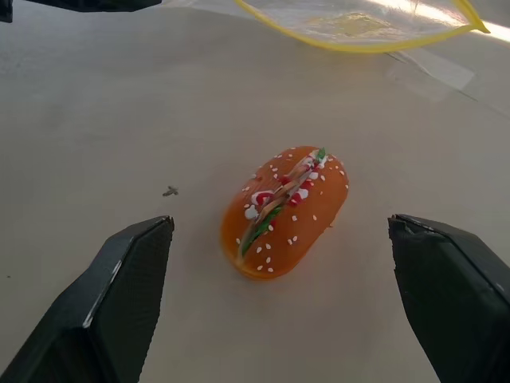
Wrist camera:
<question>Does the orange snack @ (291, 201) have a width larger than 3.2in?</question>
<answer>no</answer>
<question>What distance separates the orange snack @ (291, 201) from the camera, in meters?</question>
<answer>approximately 0.137m</answer>
